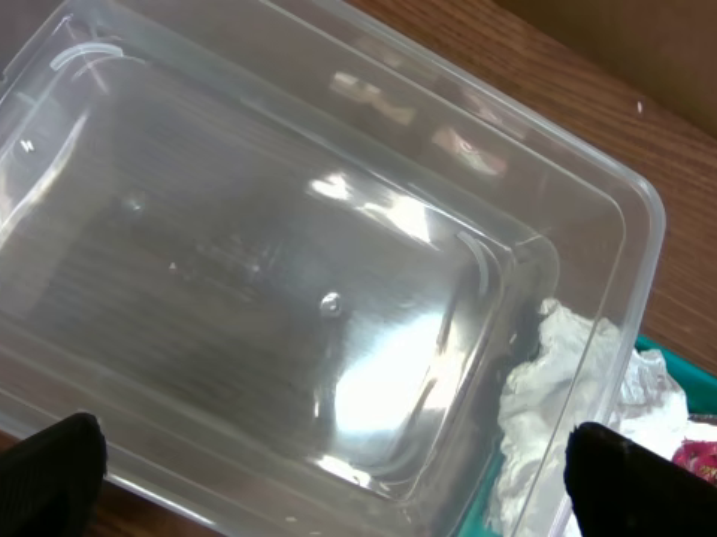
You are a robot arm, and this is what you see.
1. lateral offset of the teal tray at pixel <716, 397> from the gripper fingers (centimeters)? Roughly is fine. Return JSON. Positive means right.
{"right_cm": 23}
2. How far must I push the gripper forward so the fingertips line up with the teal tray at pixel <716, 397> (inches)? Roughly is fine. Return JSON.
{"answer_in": 6}
